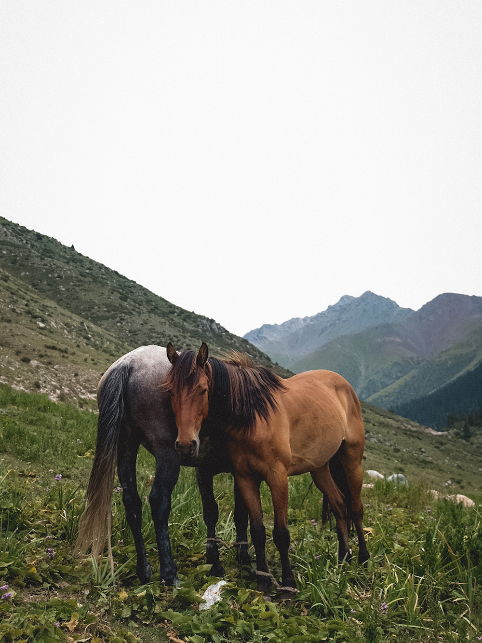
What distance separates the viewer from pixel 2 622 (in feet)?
8.41

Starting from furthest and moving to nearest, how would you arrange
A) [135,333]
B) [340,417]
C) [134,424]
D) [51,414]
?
1. [135,333]
2. [51,414]
3. [340,417]
4. [134,424]

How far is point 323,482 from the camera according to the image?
5031mm

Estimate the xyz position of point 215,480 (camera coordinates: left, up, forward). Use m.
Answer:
(0.50, -3.15, 7.79)

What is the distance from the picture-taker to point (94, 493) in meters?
3.90

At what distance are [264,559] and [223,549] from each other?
1020 millimetres

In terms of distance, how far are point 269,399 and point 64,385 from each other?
650 inches

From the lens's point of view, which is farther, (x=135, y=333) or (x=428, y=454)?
(x=428, y=454)

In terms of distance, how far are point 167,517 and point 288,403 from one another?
1711mm

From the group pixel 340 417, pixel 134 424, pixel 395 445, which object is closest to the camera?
pixel 134 424

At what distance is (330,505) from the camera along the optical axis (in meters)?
4.98

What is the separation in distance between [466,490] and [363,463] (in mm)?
14614

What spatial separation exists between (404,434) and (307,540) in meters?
63.4

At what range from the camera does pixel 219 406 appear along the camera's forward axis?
12.7 ft

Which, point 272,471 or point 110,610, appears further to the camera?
point 272,471

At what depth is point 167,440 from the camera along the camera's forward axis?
3.72 meters

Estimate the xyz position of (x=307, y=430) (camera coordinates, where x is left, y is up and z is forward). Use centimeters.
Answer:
(-75, -123, 445)

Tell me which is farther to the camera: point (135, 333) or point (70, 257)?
point (70, 257)

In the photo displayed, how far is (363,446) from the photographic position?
535 cm

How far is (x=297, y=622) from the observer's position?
3.24 m

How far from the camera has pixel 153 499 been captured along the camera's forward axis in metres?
3.67

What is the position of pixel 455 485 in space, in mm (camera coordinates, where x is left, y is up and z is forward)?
(-20754, -15922, 38031)

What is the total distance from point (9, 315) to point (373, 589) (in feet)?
85.0
